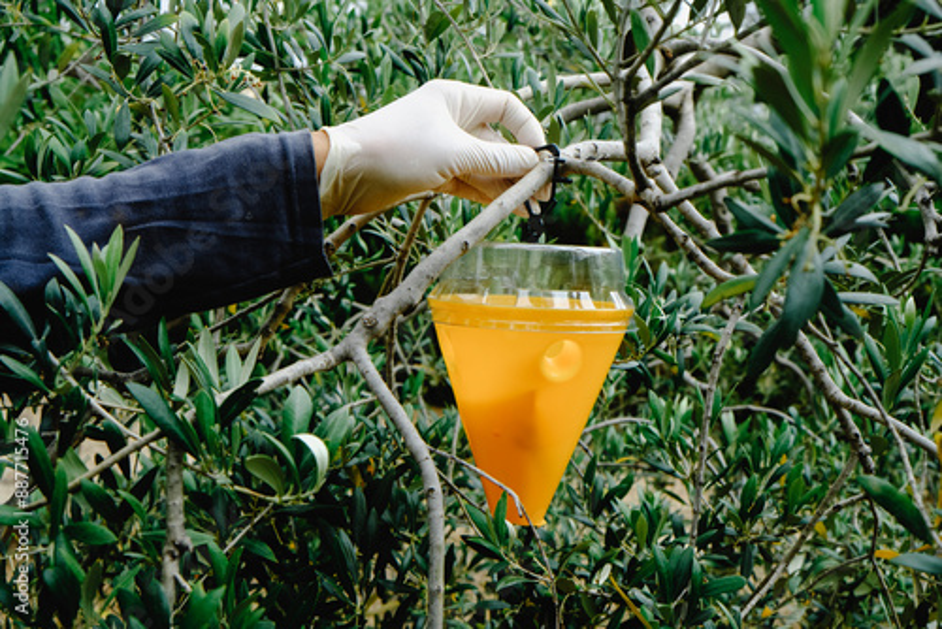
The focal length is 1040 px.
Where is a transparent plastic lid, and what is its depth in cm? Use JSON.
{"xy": [534, 289], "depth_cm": 69.0}
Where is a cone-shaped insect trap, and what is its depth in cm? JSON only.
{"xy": [528, 356], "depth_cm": 67.3}
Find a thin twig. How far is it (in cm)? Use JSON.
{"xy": [709, 419], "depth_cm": 76.0}
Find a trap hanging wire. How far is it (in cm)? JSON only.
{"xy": [549, 204], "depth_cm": 81.4}
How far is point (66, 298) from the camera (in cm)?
62.5
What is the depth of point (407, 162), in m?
0.820
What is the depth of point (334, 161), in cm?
80.4
